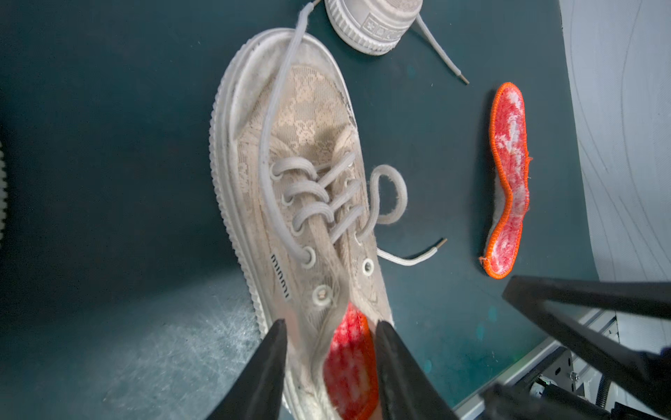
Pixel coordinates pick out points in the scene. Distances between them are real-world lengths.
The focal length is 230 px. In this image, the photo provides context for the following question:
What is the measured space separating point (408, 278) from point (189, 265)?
18.2cm

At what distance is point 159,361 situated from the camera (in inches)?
5.53

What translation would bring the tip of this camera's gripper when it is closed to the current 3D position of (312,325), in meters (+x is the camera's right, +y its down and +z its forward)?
(-0.009, -0.004, 0.003)

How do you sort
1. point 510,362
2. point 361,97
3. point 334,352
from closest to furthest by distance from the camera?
1. point 334,352
2. point 361,97
3. point 510,362

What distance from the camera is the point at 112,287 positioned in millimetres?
133

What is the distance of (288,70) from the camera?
0.457 ft

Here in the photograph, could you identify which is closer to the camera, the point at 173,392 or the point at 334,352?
the point at 334,352

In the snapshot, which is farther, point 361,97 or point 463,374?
point 463,374

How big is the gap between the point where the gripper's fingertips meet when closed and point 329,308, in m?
0.011

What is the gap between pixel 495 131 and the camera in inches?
11.41

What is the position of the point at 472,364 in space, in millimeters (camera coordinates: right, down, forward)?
(155, 165, 260)

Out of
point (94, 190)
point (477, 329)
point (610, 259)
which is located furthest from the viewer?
point (610, 259)

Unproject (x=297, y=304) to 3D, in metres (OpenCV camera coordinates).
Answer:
(-0.016, 0.041, 0.103)

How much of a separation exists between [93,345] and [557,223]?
0.534 metres

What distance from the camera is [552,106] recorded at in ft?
1.242

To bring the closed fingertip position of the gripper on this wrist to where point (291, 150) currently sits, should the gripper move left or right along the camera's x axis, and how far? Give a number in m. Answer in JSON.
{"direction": "left", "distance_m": 0.024}

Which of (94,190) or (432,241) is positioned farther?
(432,241)

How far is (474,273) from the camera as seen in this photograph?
0.268 m

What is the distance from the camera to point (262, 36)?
0.142 metres

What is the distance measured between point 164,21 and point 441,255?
0.289 meters

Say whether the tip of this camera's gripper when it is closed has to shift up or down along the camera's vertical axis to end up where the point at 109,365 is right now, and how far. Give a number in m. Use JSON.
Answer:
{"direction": "down", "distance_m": 0.033}

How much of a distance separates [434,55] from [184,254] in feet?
0.969

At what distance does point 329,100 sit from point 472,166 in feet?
0.695

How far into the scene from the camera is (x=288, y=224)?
4.32 inches

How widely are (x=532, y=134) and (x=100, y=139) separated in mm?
480

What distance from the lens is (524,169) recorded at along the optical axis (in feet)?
0.978

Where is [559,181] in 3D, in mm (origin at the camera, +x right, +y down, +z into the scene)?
(361, -36, 373)
